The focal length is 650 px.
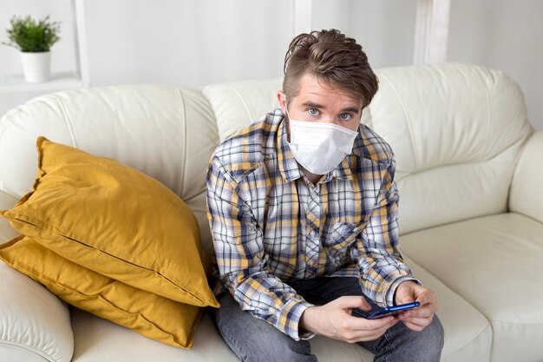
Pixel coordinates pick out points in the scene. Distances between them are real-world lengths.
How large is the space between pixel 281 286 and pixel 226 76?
1.39m

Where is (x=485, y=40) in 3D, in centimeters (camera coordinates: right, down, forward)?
(103, -67, 310)

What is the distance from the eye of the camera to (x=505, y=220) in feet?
7.09

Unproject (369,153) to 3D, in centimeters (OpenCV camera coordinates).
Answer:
(24, -7, 156)

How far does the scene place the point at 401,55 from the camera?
2945 millimetres

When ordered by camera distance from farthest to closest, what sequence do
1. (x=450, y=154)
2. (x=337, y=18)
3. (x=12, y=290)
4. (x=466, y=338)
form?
(x=337, y=18) → (x=450, y=154) → (x=466, y=338) → (x=12, y=290)

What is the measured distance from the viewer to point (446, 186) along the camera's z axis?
2.15 m

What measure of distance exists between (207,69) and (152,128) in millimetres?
900

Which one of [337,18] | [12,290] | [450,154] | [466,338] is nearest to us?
[12,290]

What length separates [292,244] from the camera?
4.97 feet

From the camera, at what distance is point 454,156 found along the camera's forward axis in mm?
2168

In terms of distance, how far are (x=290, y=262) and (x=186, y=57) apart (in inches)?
49.3

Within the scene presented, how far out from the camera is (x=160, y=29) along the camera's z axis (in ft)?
7.99

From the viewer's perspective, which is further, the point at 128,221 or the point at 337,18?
the point at 337,18

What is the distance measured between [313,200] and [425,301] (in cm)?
34

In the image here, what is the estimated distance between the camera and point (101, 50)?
2375 mm

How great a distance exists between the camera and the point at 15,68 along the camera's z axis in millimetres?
2262

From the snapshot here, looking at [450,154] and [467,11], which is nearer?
[450,154]

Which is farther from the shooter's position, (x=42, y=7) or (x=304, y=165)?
(x=42, y=7)

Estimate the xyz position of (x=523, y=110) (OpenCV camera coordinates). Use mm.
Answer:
(889, -248, 2281)

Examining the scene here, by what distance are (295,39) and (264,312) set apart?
1.97ft

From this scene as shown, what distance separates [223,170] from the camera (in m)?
1.43

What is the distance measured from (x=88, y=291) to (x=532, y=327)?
1.10 m
